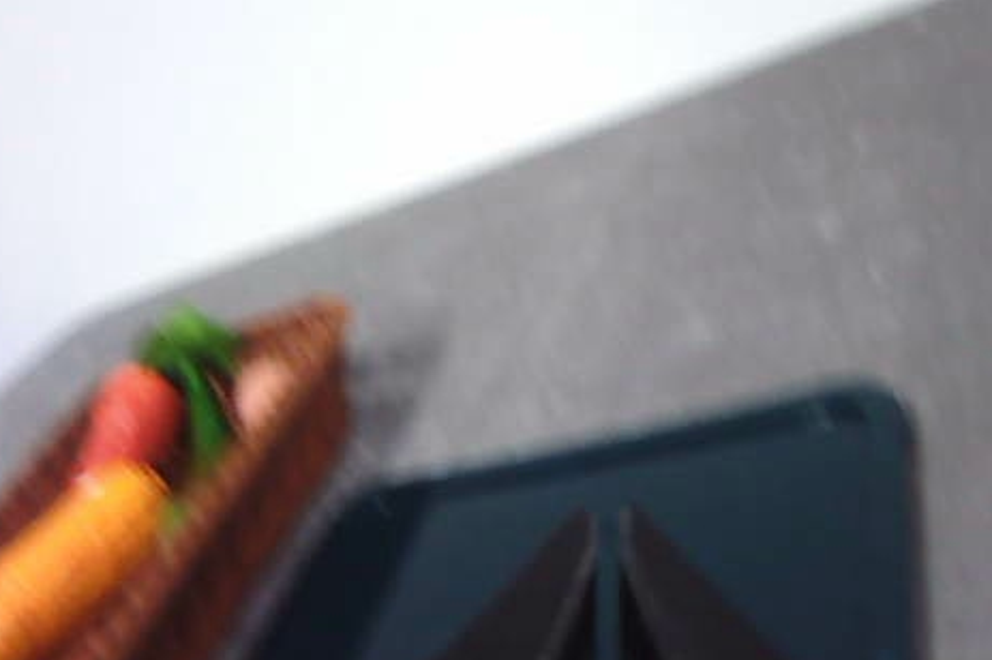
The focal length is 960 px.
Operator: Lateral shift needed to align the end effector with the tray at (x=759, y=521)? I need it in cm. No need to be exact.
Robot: 5 cm right
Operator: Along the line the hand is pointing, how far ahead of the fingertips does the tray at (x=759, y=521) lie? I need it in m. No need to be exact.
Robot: approximately 0.18 m
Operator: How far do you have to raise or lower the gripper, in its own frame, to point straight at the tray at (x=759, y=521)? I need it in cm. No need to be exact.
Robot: 12 cm down
